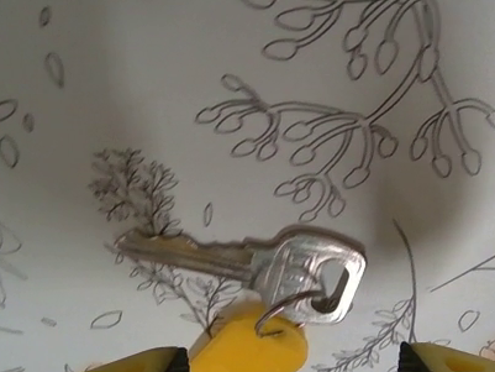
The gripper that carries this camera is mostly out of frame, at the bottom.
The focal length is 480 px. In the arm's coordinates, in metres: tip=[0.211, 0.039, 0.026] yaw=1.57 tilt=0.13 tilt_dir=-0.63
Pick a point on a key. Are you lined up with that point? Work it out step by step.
Key: at (304, 263)
Where the gripper would land: (299, 296)
Error right in the picture: about 0.001 m
Error up in the picture: about 0.010 m
Picture right, in the arm's axes = (cos(yaw), sin(yaw)) = (cos(1.57), sin(1.57)) = (0.001, 1.000)
Picture up, in the arm's axes = (-sin(yaw), cos(yaw)) = (-1.000, 0.001)
Move = error right * picture right + error up * picture up = 0.001 * (0.001, 1.000) + 0.010 * (-1.000, 0.001) = (-0.010, 0.001) m
New position = tip + move = (0.211, 0.039) + (-0.010, 0.001) = (0.201, 0.040) m
Distance to move = sqrt((-0.010)^2 + 0.001^2) = 0.010 m
Lined up (within 0.02 m)? 0.010 < 0.02, so yes
